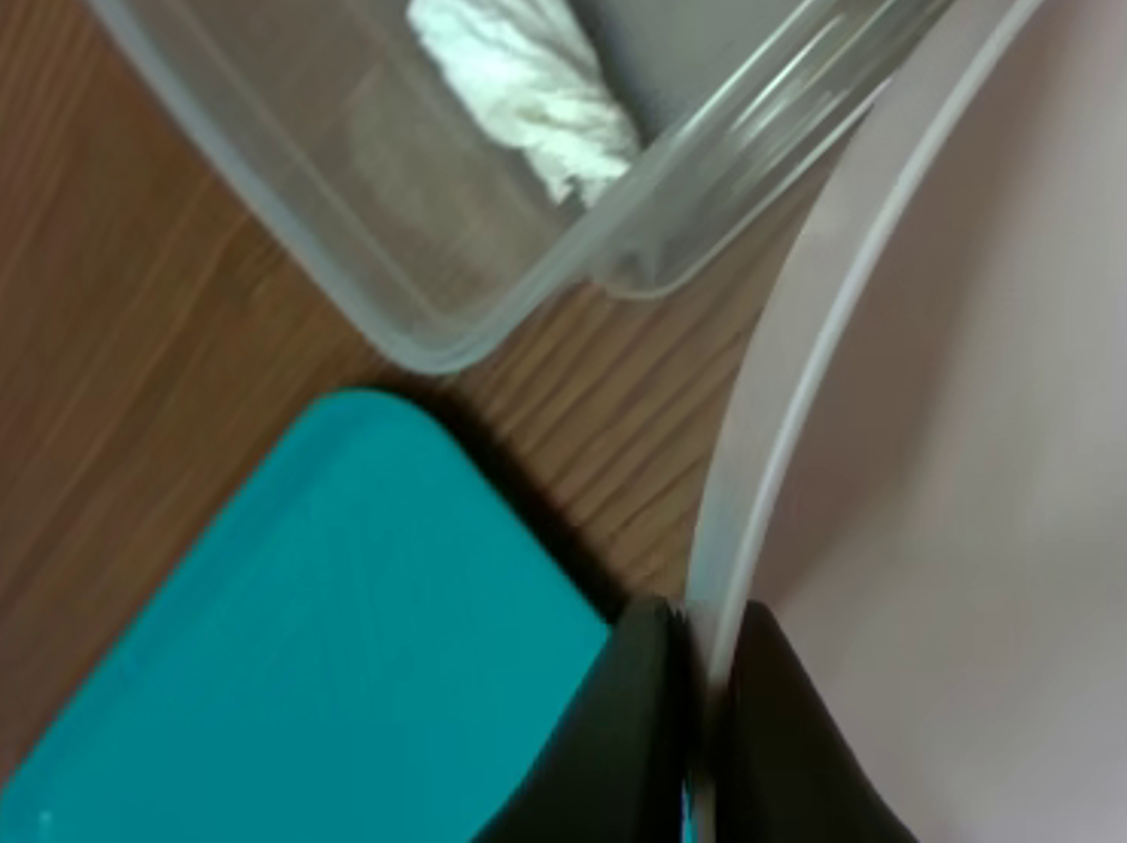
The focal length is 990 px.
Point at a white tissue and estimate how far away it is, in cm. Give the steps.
Location: (491, 16)
Opposite edges: (471, 113), (586, 39)
Size in pixels = sqrt((586 - 471)**2 + (113 - 39)**2) = 137 px
Actual size ~ 3.9 cm
Depth = focal length * actual size / size in pixels = 990 * 3.9 / 137 = 28.2 cm
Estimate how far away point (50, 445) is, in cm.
45.5
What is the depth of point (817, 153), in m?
0.272
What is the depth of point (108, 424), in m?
0.433
